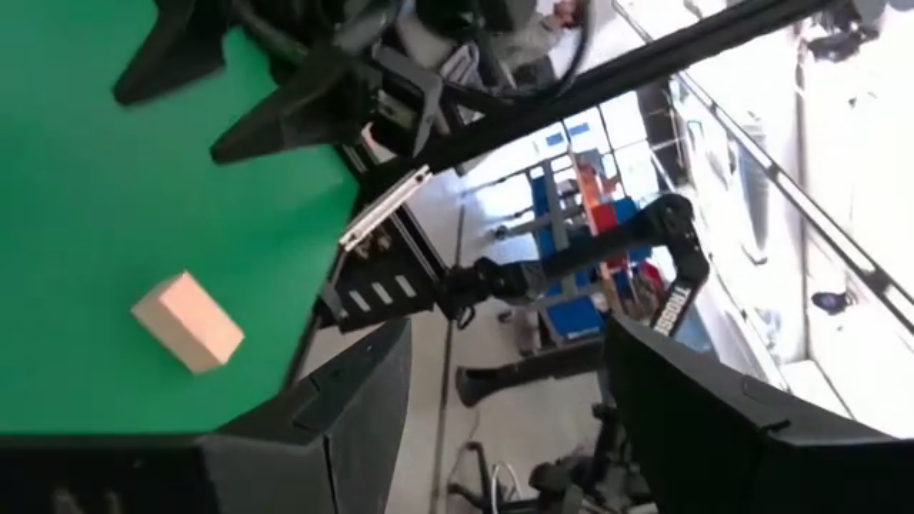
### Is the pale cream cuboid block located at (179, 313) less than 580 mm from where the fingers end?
Yes.

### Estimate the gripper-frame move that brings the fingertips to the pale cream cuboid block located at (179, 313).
Left: 188 mm, down: 74 mm, forward: 164 mm.

